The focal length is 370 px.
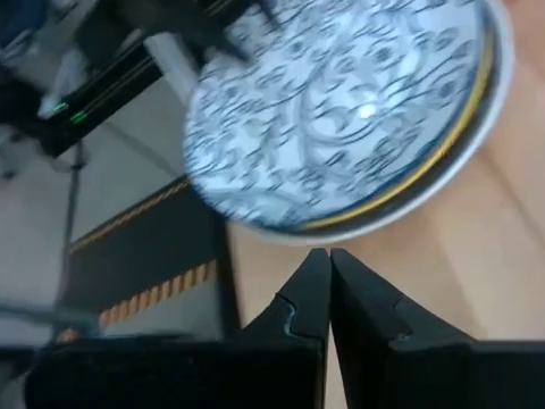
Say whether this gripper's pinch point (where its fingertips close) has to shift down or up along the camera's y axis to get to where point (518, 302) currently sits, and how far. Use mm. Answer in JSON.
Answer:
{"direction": "down", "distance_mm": 30}

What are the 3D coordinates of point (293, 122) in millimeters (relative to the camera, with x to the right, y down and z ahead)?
(15, -56, 253)

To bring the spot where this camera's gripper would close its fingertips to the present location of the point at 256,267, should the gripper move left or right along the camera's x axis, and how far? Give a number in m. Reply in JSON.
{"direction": "left", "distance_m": 0.031}

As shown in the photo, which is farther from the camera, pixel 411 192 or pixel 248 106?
pixel 248 106

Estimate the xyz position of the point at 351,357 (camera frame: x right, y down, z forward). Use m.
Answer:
(0.017, 0.033, 0.079)

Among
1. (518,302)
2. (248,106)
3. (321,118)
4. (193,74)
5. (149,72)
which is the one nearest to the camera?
(518,302)

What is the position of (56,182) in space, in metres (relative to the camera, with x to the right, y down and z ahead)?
(-1.211, -0.125, 2.179)

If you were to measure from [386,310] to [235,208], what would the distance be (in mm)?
182

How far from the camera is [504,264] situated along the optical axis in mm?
176

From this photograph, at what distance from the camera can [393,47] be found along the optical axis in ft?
0.730

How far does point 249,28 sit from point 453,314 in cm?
25.6

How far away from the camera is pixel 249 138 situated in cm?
27.1

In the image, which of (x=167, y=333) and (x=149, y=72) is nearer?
(x=167, y=333)

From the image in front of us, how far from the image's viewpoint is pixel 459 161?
0.176m

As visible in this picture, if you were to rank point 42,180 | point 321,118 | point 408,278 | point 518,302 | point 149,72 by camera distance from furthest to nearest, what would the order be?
1. point 42,180
2. point 149,72
3. point 321,118
4. point 408,278
5. point 518,302

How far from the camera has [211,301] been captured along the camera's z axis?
0.279 meters

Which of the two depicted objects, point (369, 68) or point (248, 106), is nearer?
point (369, 68)

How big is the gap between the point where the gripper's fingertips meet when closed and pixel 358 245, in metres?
0.124

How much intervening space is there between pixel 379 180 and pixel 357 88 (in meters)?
0.070

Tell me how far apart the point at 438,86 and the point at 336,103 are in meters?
0.064

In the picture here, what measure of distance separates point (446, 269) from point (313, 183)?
8.9cm

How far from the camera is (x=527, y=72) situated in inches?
7.98

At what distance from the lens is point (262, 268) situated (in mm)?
264

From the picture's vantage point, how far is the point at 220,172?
26.8 centimetres

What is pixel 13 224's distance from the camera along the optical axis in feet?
7.492

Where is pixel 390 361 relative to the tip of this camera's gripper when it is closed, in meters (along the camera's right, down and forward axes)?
(-0.002, 0.007, -0.051)
